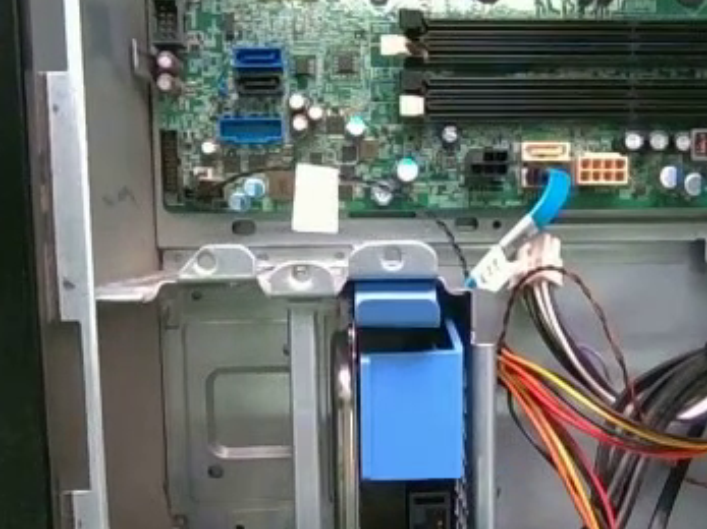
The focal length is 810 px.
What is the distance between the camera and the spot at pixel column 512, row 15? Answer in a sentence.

That's 29.9 centimeters.

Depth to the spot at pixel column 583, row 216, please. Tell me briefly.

Around 30.8 centimeters.

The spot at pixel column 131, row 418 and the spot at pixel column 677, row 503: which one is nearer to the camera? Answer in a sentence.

The spot at pixel column 131, row 418 is closer.

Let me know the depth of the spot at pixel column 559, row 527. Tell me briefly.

Looks like 31.6 centimeters.

